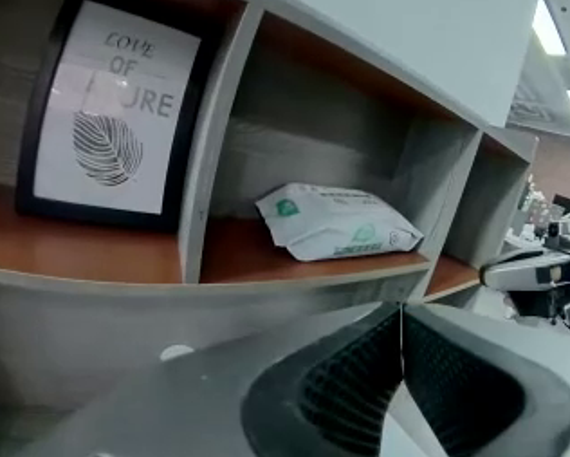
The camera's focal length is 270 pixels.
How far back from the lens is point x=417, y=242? approximately 379 mm
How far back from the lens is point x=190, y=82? approximately 259 mm
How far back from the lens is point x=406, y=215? approximately 403 mm
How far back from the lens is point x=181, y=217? approximately 273 mm
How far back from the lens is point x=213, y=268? approximately 258 mm
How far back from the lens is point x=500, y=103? approximately 460 mm
